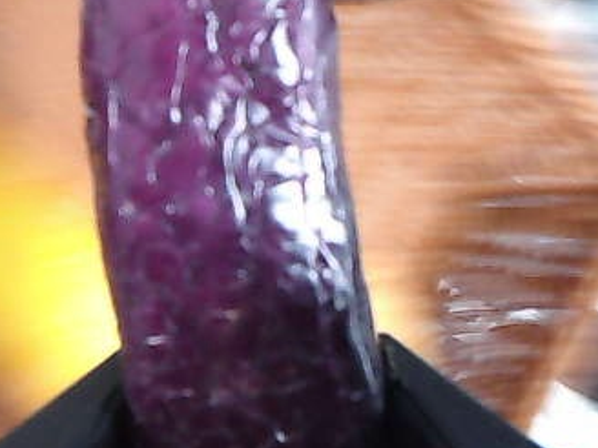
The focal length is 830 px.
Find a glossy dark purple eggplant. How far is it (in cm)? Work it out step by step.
Pixel: (221, 177)
Endpoints: (99, 215), (347, 181)
Size in the image = sqrt((347 - 99)^2 + (215 - 181)^2) = 250 px
Actual size: about 3.1 cm
Depth = focal length * actual size / size in the image = 830 * 3.1 / 250 = 10.3 cm
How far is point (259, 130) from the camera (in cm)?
10.1
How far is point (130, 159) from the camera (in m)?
0.10
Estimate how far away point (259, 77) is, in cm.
10.1
